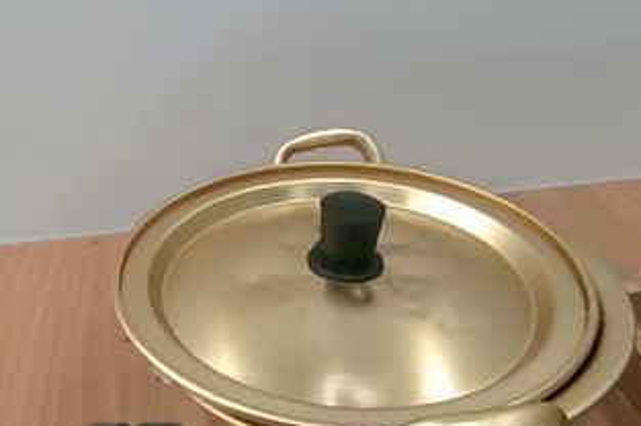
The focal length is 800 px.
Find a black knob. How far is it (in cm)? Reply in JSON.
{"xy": [347, 236], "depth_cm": 27.5}
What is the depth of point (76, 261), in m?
0.48
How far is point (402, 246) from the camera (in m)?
0.30
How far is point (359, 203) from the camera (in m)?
0.28
